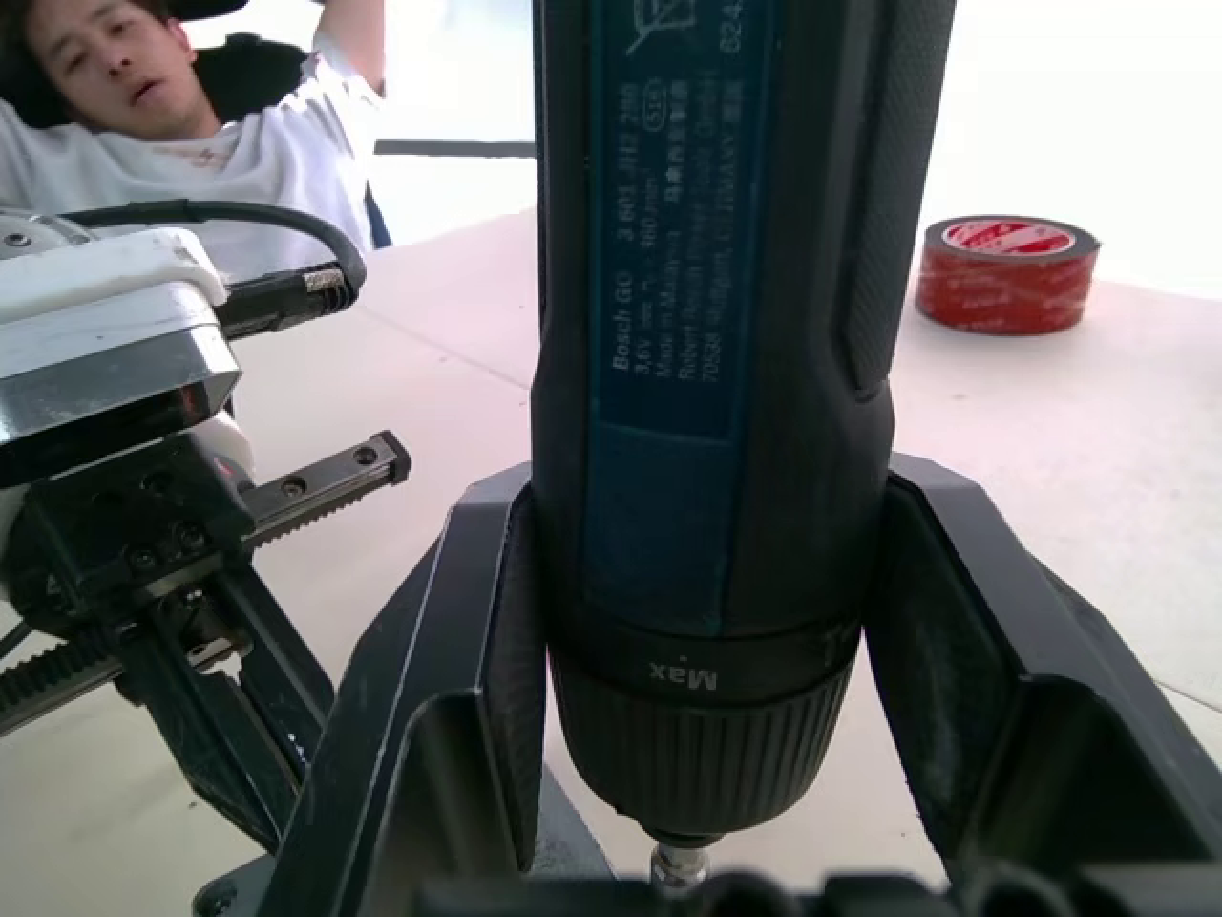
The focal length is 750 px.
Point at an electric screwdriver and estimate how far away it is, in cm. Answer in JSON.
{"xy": [736, 144], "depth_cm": 5.8}
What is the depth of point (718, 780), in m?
0.085
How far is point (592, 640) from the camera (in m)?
0.081
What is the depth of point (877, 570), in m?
0.082
